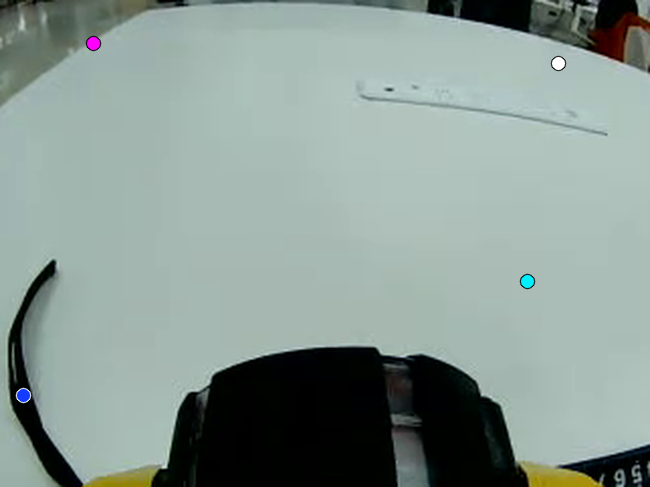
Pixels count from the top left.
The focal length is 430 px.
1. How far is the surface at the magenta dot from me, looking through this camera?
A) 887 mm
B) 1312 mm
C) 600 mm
C) 600 mm
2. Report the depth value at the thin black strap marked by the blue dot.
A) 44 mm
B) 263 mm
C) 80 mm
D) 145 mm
D) 145 mm
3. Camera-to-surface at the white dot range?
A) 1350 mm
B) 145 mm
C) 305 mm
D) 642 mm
D) 642 mm
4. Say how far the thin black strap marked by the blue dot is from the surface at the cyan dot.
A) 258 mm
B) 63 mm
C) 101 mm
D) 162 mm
A) 258 mm
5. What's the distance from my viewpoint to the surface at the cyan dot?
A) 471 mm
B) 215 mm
B) 215 mm
